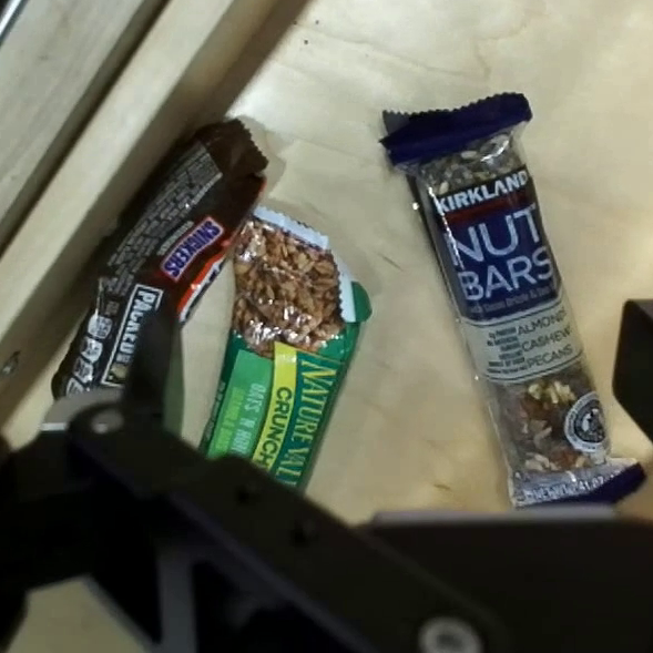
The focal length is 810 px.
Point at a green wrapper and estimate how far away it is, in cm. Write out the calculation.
Position in the image: (302, 302)
Edges: (230, 330), (346, 372)
Apparent span = sqrt((346 - 230)**2 + (372 - 330)**2) = 123 px
Real span ~ 4.2 cm
Distance from the camera = focal length * real span / apparent span = 810 * 4.2 / 123 = 27.7 cm
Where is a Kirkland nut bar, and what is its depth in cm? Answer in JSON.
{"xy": [455, 150], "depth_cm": 25.7}
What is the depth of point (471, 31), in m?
0.261
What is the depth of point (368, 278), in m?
0.288
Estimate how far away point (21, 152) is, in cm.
17.8
